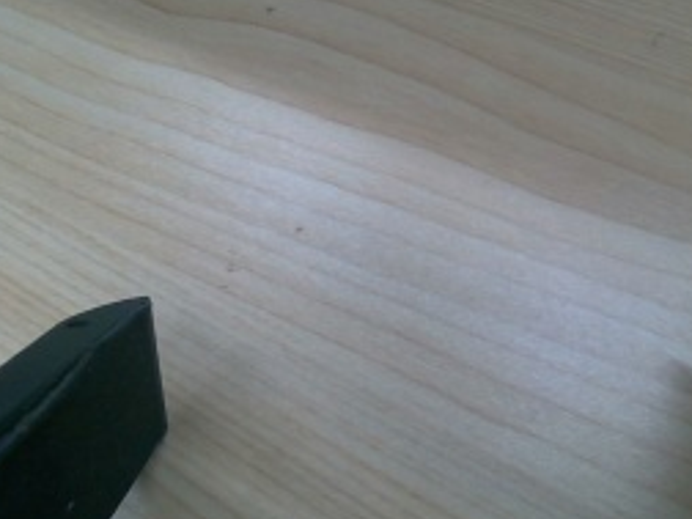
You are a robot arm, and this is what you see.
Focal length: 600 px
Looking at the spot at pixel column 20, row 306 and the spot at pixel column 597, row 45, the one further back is the spot at pixel column 597, row 45.
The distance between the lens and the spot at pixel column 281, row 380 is 10.7 cm.
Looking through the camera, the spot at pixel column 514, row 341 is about 10.7 cm away.
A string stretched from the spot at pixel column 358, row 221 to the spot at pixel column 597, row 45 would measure 7.6 cm.
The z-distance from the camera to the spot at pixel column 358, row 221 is 12.1 cm.
